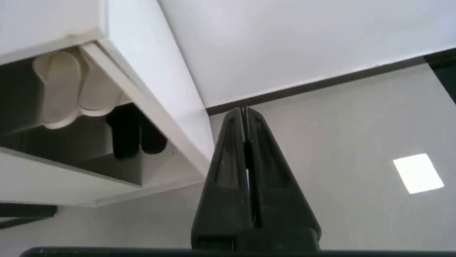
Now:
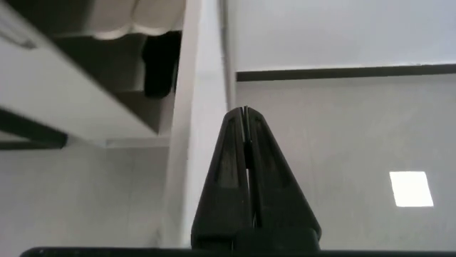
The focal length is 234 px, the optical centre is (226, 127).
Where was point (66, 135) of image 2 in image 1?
[55, 205]
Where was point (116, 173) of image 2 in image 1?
[109, 232]
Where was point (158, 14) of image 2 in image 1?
[100, 96]
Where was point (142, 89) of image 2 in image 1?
[112, 153]
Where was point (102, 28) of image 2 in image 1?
[52, 119]
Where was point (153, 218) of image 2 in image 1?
out of view
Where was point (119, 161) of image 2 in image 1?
[110, 219]
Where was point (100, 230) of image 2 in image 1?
out of view
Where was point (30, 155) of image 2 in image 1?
[22, 231]
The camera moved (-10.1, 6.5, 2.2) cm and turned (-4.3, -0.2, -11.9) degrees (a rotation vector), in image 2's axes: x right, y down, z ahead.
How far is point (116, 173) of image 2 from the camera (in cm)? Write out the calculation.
Match in image 1: (109, 232)
Lens distortion: small
Corrected for the turn = (109, 232) rotated by (4.3, 0.2, 11.9) degrees = (96, 186)
Disparity in x = 96 − 116 = -20 px
Pixels from centre = 96 − 226 = -130 px
Depth = (focal length × move right − pixels from centre × move ahead) / disparity = (234 × (-10.1) − (-130) × 2.2) / (-20) = (-2363.4 − (-286)) / (-20) = -2077.4 / (-20) = 103.9 cm
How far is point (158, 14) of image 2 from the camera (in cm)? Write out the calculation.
Match in image 1: (100, 96)
Lens distortion: small
Corrected for the turn = (100, 96) rotated by (4.3, 0.2, 11.9) degrees = (110, 52)
Disparity in x = 110 − 158 = -48 px
Pixels from centre = 110 − 226 = -116 px
Depth = (focal length × move right − pixels from centre × move ahead) / disparity = (234 × (-10.1) − (-116) × 2.2) / (-48) = (-2363.4 − (-255.2)) / (-48) = -2108.2 / (-48) = 43.9 cm
